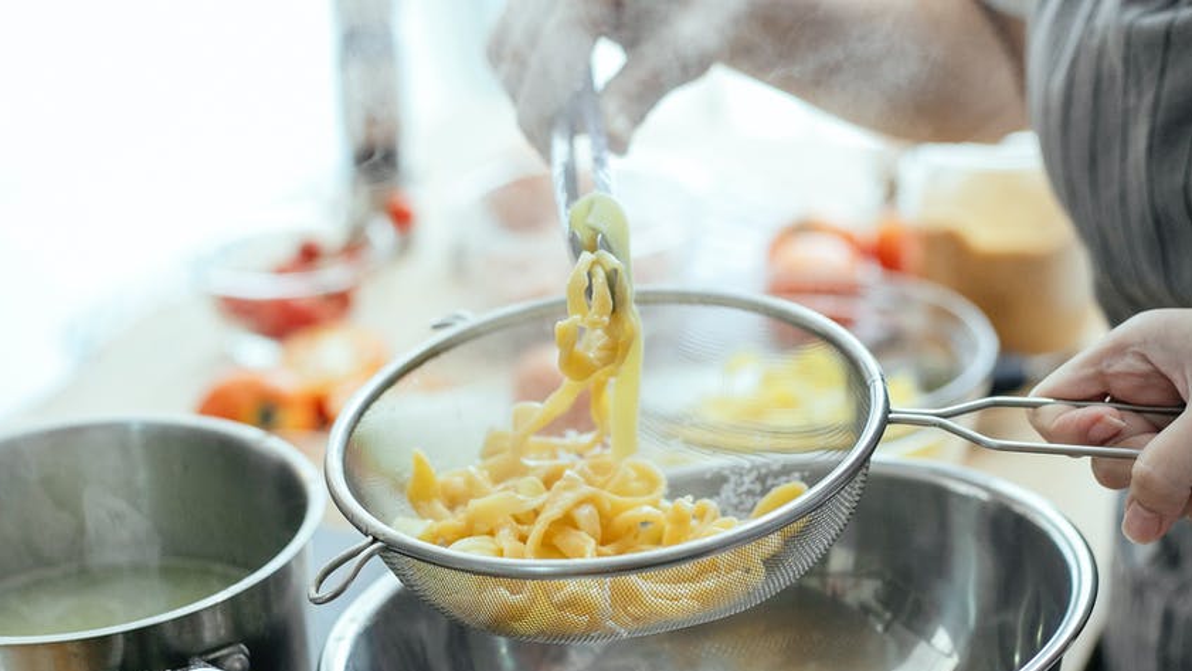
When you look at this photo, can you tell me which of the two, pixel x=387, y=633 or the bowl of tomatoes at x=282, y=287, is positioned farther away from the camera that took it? That's the bowl of tomatoes at x=282, y=287.
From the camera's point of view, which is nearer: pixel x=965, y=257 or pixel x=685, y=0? That would be pixel x=685, y=0.
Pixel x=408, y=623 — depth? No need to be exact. Somewhere near 93 centimeters.
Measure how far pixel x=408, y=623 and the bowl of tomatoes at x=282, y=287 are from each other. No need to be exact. About 52 centimeters apart.
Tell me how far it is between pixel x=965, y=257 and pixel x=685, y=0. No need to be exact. Somewhere around 42 centimeters.
